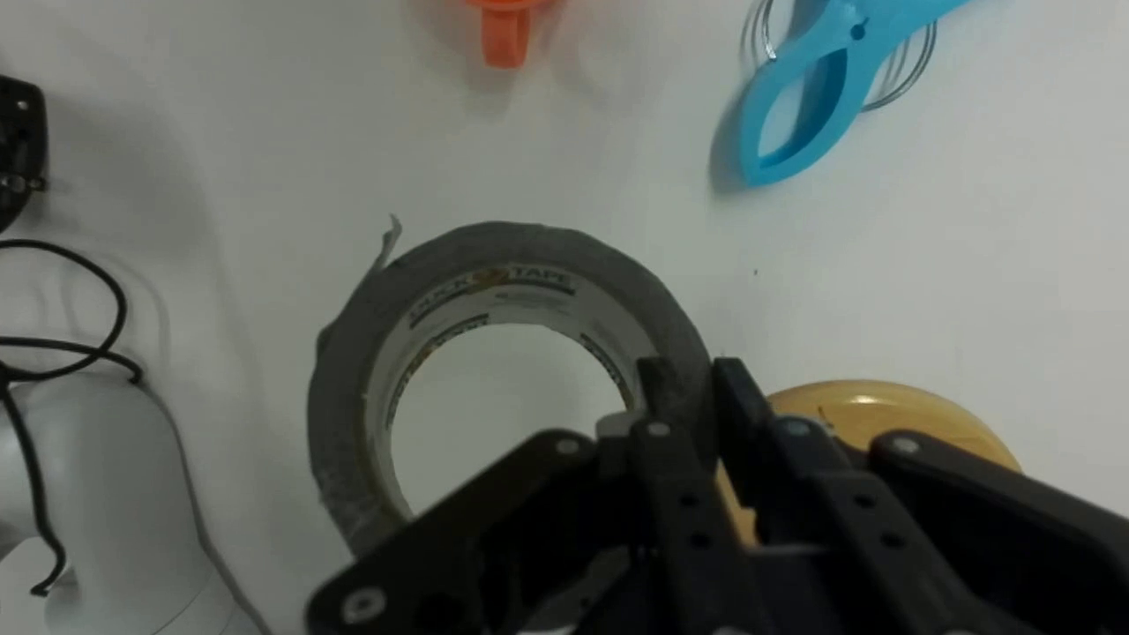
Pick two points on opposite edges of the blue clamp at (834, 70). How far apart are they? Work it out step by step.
Physical size ≈ 3.1 cm
Edge pixels: (799, 37), (865, 98)
Apparent size = √((865 - 799)² + (98 - 37)²) = 90 px
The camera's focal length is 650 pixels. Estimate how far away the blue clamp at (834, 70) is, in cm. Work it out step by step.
Distance = focal length × physical size / apparent size = 650 × 3.1 / 90 = 22.4 cm
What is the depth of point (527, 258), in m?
0.167
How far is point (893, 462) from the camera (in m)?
0.116
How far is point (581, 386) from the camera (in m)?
0.296
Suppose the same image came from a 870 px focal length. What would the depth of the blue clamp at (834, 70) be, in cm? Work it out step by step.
Distance = focal length × physical size / apparent size = 870 × 3.1 / 90 = 30.0 cm
